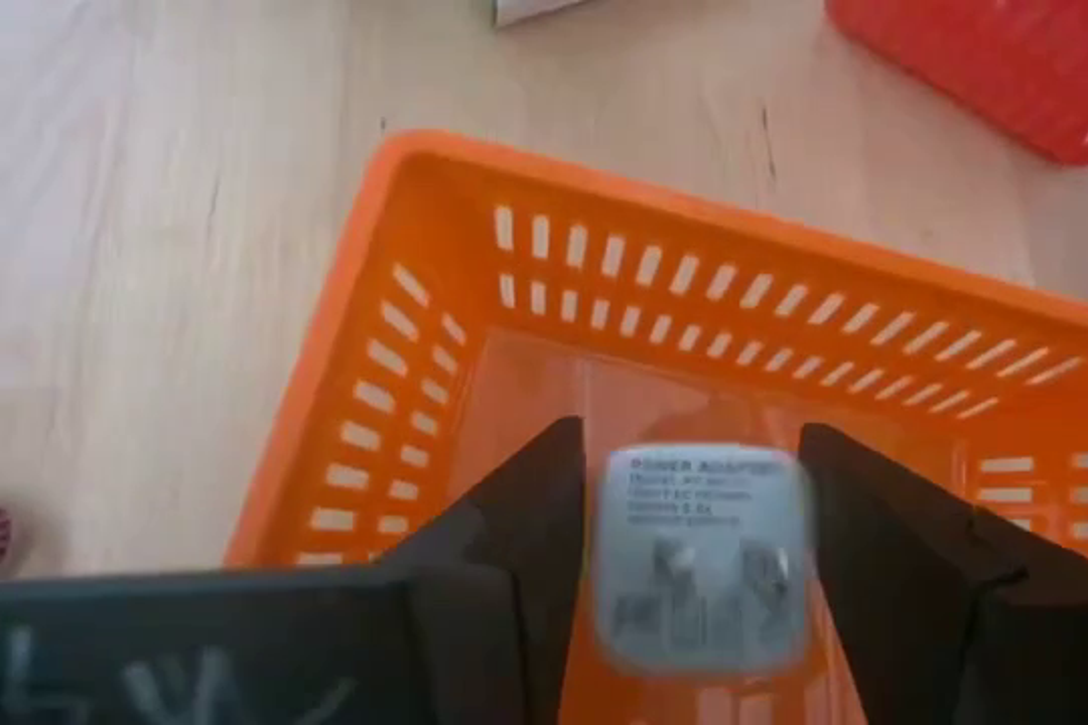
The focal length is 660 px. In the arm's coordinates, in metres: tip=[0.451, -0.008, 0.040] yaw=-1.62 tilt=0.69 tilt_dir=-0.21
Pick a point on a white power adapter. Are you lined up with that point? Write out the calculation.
White power adapter: at (700, 548)
Going straight down, the gripper lands at: (704, 473)
Offset right in the picture ≈ -0.003 m
Offset up in the picture ≈ -0.013 m
Picture right, in the arm's axes = (cos(yaw), sin(yaw)) = (cos(-1.62), sin(-1.62)) = (-0.049, -0.999)
Picture up, in the arm's axes = (-sin(yaw), cos(yaw)) = (0.999, -0.049)
Move = offset right * picture right + offset up * picture up = -0.003 * (-0.049, -0.999) + (-0.013) * (0.999, -0.049) = (-0.013, 0.004) m
Goal = tip + move = (0.451, -0.008) + (-0.013, 0.004) = (0.438, -0.004) m
Length of the move = sqrt((-0.013)^2 + 0.004^2) = 0.014 m
Lined up (within 0.02 m)? 0.014 < 0.02, so yes
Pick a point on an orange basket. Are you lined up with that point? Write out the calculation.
Orange basket: at (401, 383)
Going straight down, the gripper lands at: (704, 473)
Offset right in the picture ≈ -0.053 m
Offset up in the picture ≈ 0.017 m
Picture right, in the arm's axes = (cos(yaw), sin(yaw)) = (cos(-1.62), sin(-1.62)) = (-0.049, -0.999)
Picture up, in the arm's axes = (-sin(yaw), cos(yaw)) = (0.999, -0.049)
Move = offset right * picture right + offset up * picture up = -0.053 * (-0.049, -0.999) + 0.017 * (0.999, -0.049) = (0.020, 0.052) m
Goal = tip + move = (0.451, -0.008) + (0.020, 0.052) = (0.471, 0.044) m
Length of the move = sqrt(0.020^2 + 0.052^2) = 0.056 m
Lined up (within 0.02 m)? 0.056 >= 0.02, so no
